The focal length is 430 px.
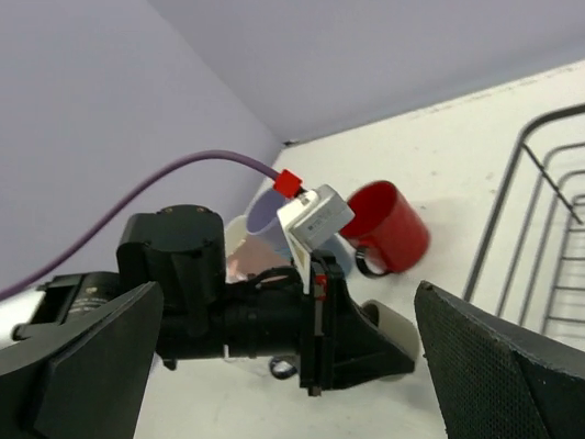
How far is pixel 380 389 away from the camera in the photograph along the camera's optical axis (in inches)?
17.78

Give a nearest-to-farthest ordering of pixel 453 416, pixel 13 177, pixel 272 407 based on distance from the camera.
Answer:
1. pixel 453 416
2. pixel 272 407
3. pixel 13 177

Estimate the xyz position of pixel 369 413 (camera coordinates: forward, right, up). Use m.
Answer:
(0.442, 0.080, -0.201)

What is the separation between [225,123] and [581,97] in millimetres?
692

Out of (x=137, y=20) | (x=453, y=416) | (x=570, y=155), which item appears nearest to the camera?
(x=453, y=416)

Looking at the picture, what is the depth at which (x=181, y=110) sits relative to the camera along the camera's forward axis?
924mm

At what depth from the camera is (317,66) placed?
81.0cm

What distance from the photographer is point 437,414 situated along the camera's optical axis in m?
0.393

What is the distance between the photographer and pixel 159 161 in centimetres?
88.7

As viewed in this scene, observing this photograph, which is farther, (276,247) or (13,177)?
(13,177)

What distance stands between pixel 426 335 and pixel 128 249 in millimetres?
202

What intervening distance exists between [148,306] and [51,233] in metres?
0.726

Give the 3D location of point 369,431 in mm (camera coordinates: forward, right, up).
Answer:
(429, 78, -215)

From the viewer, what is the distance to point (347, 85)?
2.674ft

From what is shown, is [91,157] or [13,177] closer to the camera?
[13,177]

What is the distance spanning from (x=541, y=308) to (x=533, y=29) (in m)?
0.390

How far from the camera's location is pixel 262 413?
1.784ft

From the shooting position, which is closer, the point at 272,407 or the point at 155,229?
the point at 155,229

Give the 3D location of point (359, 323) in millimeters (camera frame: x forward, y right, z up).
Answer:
(328, 51, -79)

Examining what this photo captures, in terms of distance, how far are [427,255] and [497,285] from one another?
102 mm

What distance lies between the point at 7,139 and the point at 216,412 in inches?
22.28

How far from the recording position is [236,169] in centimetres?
100.4

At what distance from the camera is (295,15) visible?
737 millimetres
